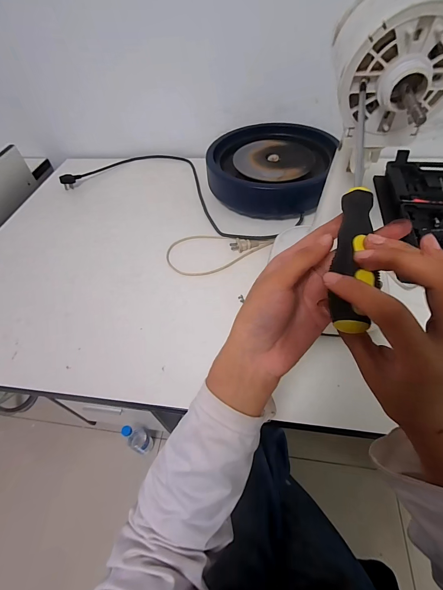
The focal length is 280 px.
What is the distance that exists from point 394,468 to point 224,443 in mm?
177

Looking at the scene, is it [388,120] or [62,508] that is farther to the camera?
[62,508]

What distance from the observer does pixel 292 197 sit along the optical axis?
56.1 centimetres

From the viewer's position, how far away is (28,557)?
1.199m

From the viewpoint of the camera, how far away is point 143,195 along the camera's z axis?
72.4 centimetres

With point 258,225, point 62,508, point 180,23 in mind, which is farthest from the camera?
point 62,508

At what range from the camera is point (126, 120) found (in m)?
0.801

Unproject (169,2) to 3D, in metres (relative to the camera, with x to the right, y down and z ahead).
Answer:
(-0.123, -0.688, 0.667)

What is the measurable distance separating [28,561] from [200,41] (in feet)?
6.471

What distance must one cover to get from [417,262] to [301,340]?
0.318 feet

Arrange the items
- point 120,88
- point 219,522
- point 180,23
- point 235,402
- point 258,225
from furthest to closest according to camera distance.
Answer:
point 120,88 > point 180,23 > point 258,225 > point 219,522 > point 235,402

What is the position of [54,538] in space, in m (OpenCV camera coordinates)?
(-0.751, 1.094, 1.275)

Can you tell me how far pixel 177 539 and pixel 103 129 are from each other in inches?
37.35

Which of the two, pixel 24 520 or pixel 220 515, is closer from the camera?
pixel 220 515

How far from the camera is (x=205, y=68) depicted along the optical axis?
2.371 ft

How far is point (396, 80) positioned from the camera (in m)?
0.236

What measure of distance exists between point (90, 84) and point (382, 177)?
816mm

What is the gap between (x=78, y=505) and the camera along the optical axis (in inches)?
54.56

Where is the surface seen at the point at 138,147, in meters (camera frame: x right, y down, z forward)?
(-0.245, -0.437, 0.842)

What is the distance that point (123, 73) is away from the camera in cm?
76.9

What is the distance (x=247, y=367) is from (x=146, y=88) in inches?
33.31

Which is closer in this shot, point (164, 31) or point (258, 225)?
point (258, 225)

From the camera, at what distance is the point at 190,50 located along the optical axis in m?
0.703
